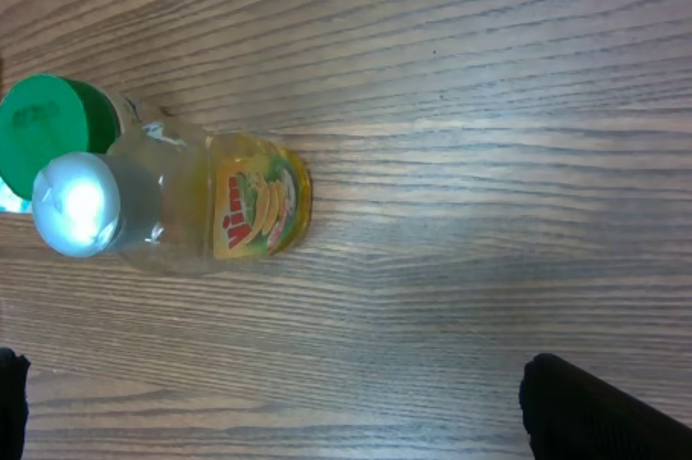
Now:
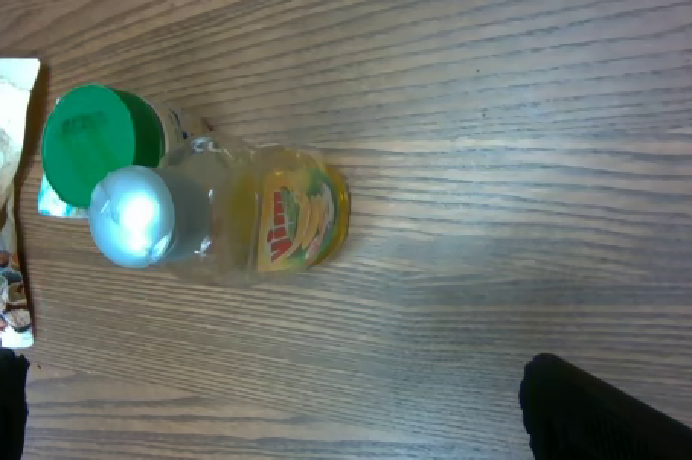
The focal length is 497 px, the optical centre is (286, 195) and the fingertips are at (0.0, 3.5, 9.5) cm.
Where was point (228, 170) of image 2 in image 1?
[179, 156]
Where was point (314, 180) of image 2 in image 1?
[274, 166]
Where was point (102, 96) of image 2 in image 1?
[53, 86]
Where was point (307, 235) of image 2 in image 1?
[267, 221]
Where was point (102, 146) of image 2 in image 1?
[55, 138]
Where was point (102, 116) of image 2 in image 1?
[54, 106]
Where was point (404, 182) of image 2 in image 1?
[365, 165]
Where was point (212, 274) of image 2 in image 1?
[167, 263]
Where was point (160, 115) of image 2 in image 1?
[116, 104]
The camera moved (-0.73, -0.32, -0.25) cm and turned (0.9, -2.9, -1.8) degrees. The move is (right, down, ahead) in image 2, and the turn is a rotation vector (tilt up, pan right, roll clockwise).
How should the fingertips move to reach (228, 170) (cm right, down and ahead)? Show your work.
In image 1: (179, 156)
Lens distortion: small
With the camera's turn undone = (179, 156) rotated by (-0.9, 2.9, 1.8) degrees = (206, 161)
Parallax in x = 206 - 228 = -22 px
Pixels from centre = 206 - 286 = -80 px
Depth = (focal length × move right - pixels from centre × move ahead) / parallax = (497 × (-0.73) - (-80) × (-0.25)) / (-22) = (-362.81 - 20) / (-22) = -382.81 / (-22) = 17.4 cm
Right of the camera = (x - centre x) × depth / focal length = (228 - 286) × 17.4 / 497 = -2.0 cm
Down from the camera = (y - centre y) × depth / focal length = (170 - 195) × 17.4 / 497 = -0.9 cm
Offset = (right, down, depth) - fingertips = (-2.0, -0.9, 17.4) - (0.0, 3.5, 9.5) = (-2.0, -4.4, 7.9) cm
Between the fingers? no
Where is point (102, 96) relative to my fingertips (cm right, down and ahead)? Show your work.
In image 1: (53, 86)
Lens distortion: small, but there's too little parallax to triangulate reliably
Estimated depth ≈ 25.3 cm
Right of the camera = (x - centre x) × depth / focal length = (102 - 286) × 25.3 / 497 = -9.4 cm
Down from the camera = (y - centre y) × depth / focal length = (96 - 195) × 25.3 / 497 = -5.0 cm
Offset = (right, down, depth) - fingertips = (-9.4, -5.0, 25.3) - (0.0, 3.5, 9.5) = (-9.4, -8.5, 15.8) cm
Between the fingers? no
